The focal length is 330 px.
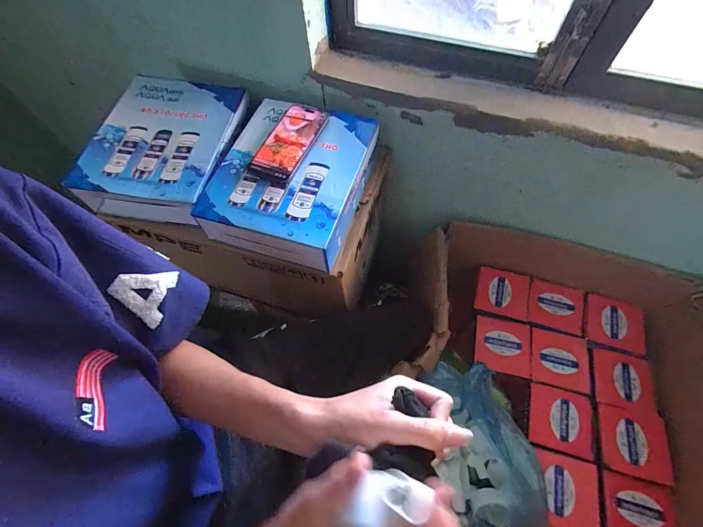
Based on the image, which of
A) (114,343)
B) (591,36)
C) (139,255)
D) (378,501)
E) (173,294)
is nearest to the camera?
(378,501)

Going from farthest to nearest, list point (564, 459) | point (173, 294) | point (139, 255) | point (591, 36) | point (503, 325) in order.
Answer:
point (503, 325) → point (564, 459) → point (591, 36) → point (173, 294) → point (139, 255)

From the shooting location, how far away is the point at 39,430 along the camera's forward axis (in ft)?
0.685

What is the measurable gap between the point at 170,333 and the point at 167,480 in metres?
0.141

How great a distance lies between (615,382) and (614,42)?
2.144ft

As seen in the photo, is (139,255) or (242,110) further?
(242,110)

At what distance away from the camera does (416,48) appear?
1.802ft

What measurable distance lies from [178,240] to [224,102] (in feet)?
0.870

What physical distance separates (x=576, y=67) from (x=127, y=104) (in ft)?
2.484

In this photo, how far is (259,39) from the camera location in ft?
1.707

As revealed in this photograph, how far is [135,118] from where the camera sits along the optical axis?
580mm

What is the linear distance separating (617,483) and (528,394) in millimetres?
203

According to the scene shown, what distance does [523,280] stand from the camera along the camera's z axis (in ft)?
2.687

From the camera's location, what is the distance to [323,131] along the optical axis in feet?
1.776

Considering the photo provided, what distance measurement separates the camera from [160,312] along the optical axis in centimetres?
32.0

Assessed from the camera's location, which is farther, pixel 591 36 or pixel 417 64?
pixel 417 64

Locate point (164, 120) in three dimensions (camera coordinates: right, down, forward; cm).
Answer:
(-33.8, -25.8, 58.9)

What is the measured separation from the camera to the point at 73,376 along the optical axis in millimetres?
241

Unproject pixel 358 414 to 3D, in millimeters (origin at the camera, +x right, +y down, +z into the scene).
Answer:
(5, 117, 252)

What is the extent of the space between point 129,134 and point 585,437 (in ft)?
3.369

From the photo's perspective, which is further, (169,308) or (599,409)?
(599,409)

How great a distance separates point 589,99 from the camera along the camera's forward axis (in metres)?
0.519

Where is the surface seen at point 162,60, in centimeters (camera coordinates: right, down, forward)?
(-36.1, -38.9, 62.3)
